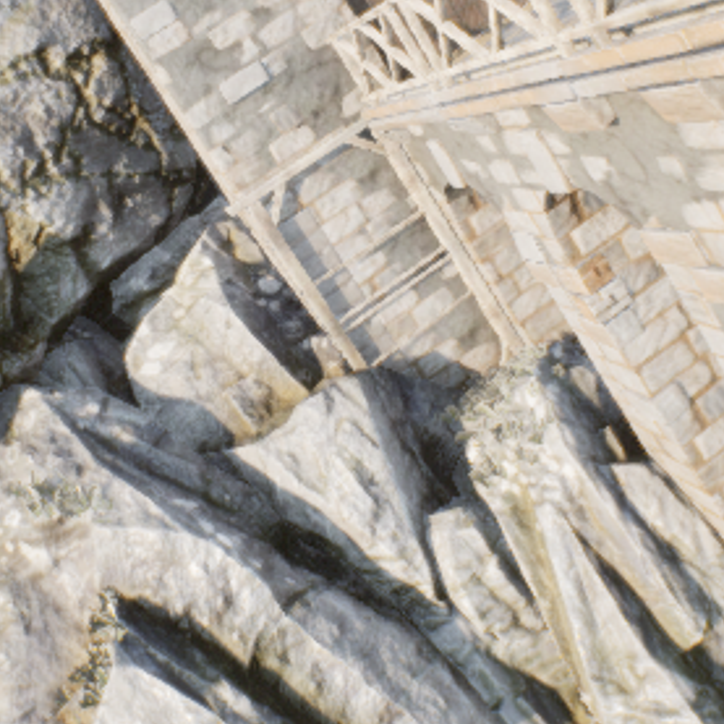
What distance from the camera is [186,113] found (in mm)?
11663

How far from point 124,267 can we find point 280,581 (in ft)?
18.4

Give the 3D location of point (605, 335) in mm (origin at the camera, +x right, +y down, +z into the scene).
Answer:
(2841, -406, 10287)

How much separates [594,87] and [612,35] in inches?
18.2

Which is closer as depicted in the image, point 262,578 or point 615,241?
point 615,241

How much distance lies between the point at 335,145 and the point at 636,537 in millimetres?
6581

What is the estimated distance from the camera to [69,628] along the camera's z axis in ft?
37.9

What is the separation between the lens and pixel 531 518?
12277 mm

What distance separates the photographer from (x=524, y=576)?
1223cm

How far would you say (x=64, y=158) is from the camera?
40.9 feet

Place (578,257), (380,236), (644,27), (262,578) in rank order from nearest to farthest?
(644,27) → (578,257) → (262,578) → (380,236)

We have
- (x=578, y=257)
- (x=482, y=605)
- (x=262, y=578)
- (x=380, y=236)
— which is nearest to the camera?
(x=578, y=257)

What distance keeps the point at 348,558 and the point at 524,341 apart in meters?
4.27

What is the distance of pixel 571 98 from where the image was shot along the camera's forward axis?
22.0 feet

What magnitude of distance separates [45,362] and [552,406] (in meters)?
7.61

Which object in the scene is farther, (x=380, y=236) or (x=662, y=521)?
(x=380, y=236)

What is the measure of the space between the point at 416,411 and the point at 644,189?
6.55m

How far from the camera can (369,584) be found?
40.5ft

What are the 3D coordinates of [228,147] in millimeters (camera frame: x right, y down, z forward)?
(-1988, -3211, 11932)

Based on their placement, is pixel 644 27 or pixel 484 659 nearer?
pixel 644 27

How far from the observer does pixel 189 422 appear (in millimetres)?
12809

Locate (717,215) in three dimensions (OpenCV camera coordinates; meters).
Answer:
(2.76, -1.20, 6.68)

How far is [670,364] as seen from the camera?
10491 mm
